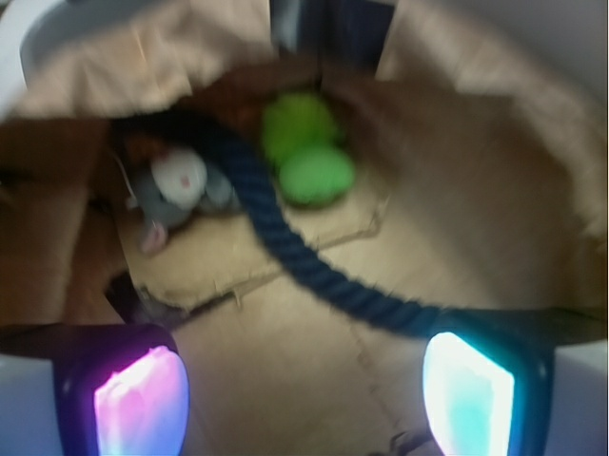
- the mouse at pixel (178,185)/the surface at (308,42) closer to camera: The surface at (308,42)
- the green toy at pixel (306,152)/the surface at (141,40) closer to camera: The surface at (141,40)
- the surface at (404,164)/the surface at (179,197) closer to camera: The surface at (179,197)
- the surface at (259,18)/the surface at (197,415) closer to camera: The surface at (259,18)
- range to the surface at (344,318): 17cm
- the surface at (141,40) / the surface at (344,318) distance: 15cm
